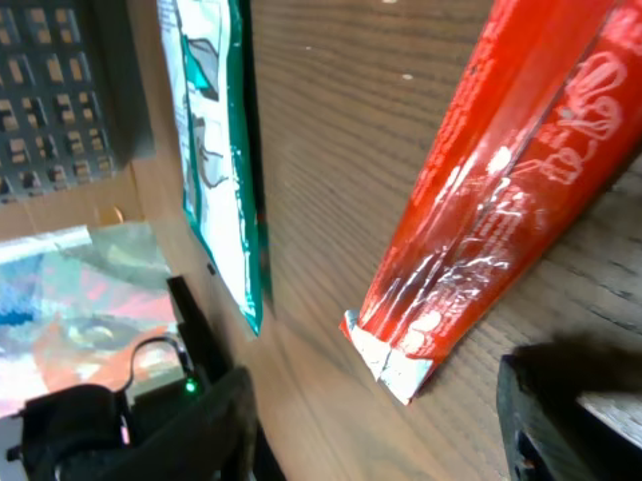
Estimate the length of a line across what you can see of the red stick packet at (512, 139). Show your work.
Real size ≈ 2.8 cm
Edge pixels: (457, 91), (586, 204)
Size in pixels = √((586 − 457)² + (204 − 91)²) = 171 px
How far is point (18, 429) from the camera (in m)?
0.364
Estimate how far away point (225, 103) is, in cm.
18.0
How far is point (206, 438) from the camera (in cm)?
7.0
